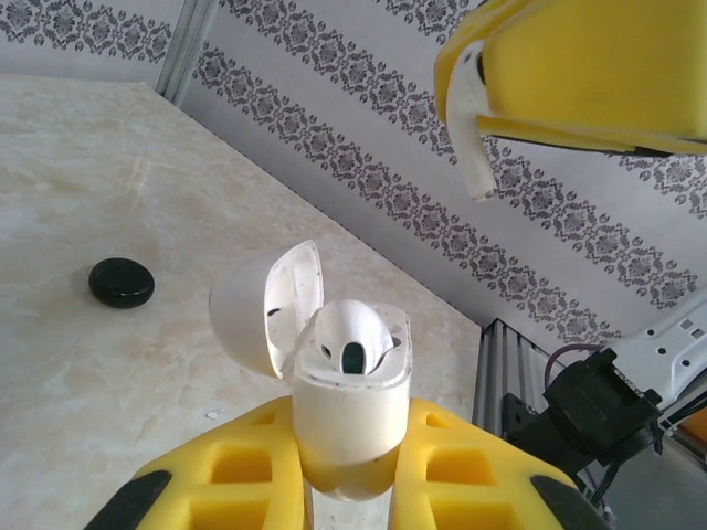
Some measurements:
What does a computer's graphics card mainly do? It processes and renders the images shown on the display.
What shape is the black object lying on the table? It is round, like a flat disc.
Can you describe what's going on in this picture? Yellow gripper fingers are holding an open white earbud case above a beige marbled surface. A small black object lies on the surface, and the wall behind has stripes of ornate grey patterns. Another yellow gripper part and some black and white machinery can be seen on the right.
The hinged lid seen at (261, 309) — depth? 7.2 centimetres
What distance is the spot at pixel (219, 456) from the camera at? 6.8 centimetres
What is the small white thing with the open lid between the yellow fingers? It is an earbud charging case with an earbud visible inside.
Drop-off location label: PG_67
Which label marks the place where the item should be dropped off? PG_67
